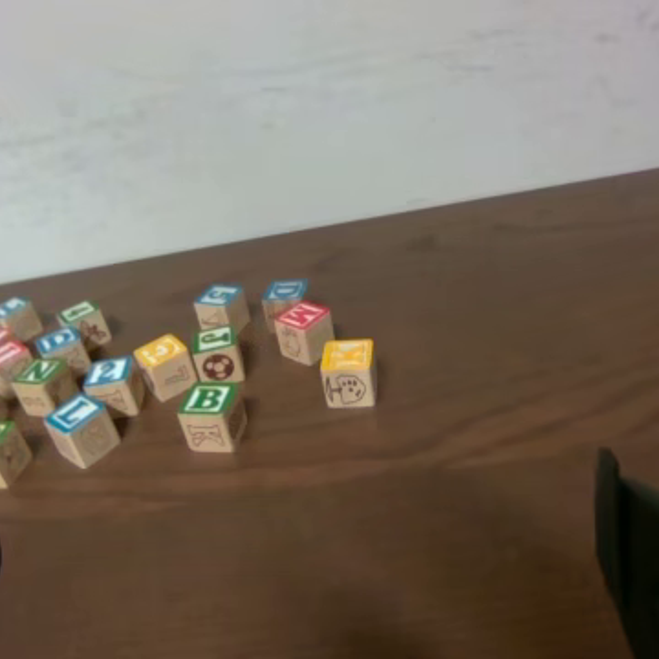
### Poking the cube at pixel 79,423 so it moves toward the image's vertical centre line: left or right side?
Left

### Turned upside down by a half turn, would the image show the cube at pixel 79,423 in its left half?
No

